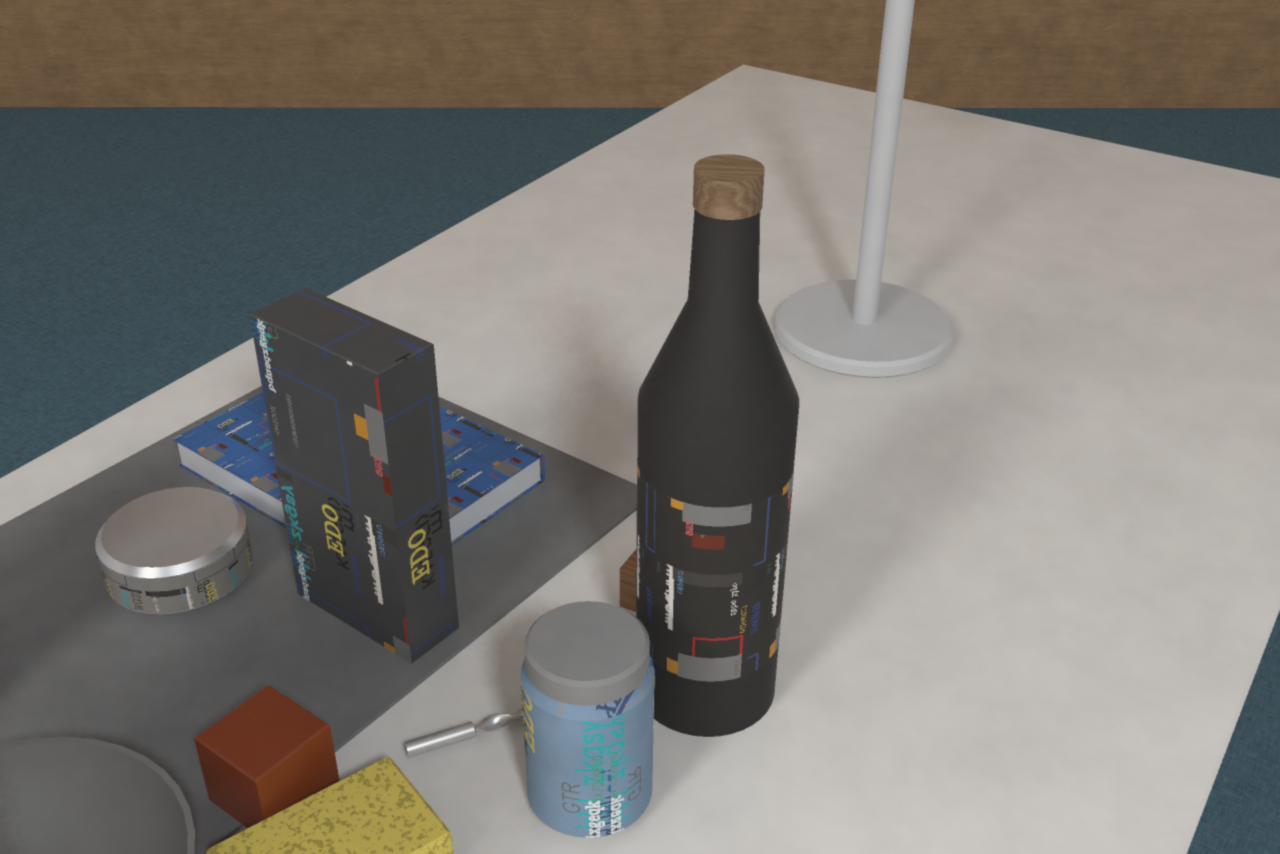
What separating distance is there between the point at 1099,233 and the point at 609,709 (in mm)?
807

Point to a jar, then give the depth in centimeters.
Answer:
[588, 718], 60.1 centimeters

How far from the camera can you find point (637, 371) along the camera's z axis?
1.013m

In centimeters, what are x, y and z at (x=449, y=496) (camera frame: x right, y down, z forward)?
(-11.8, 4.3, 84.0)

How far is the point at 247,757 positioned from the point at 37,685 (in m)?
0.175

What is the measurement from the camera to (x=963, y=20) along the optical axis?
3389 millimetres

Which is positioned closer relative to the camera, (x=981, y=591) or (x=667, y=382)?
(x=667, y=382)

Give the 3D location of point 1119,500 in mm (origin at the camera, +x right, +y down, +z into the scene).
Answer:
(313, 48, 882)

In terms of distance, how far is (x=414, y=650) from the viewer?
0.743m

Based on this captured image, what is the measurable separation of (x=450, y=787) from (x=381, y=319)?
0.492 metres

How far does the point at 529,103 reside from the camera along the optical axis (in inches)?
137.34

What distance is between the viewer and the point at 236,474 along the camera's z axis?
0.858 meters

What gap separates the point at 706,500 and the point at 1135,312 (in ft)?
2.015

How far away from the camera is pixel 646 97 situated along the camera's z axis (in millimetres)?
3485

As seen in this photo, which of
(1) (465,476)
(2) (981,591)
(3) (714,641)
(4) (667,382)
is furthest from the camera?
(1) (465,476)

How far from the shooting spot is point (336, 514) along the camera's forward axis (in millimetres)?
724

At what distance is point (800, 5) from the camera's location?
11.026 ft
